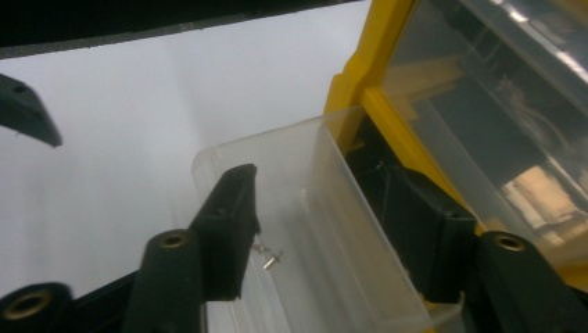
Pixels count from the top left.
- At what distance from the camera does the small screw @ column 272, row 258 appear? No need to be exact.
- 24 centimeters.
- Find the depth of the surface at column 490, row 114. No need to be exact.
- 13 centimeters.
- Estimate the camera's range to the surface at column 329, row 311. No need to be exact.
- 22 centimeters.
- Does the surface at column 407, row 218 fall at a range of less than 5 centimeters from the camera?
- No.
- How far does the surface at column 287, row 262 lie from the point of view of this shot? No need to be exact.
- 24 centimeters.
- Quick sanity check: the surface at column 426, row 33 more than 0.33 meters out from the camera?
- No.
